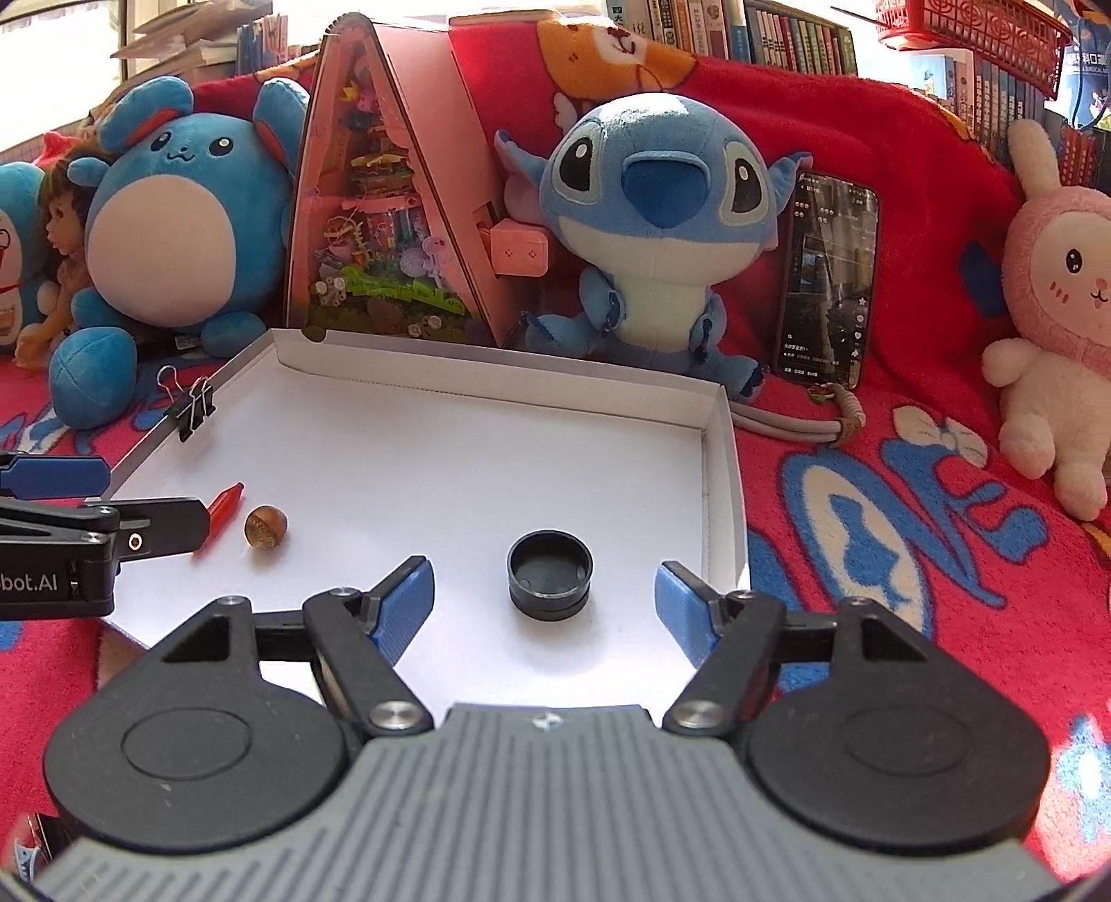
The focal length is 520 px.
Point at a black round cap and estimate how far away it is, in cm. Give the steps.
Location: (549, 566)
Edge pixels: (549, 529), (549, 622)
Span in the image = 622 − 529 = 93 px
True span ≈ 3.8 cm
Distance from the camera = focal length × true span / span in the image = 520 × 3.8 / 93 = 21.2 cm
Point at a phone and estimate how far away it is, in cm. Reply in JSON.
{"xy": [827, 278], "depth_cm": 33.3}
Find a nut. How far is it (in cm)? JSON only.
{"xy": [266, 528], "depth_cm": 20.5}
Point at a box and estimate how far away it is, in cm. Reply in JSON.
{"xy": [487, 389], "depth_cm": 30.7}
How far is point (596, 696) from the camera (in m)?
0.174
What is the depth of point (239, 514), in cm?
22.7
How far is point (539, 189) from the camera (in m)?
0.320
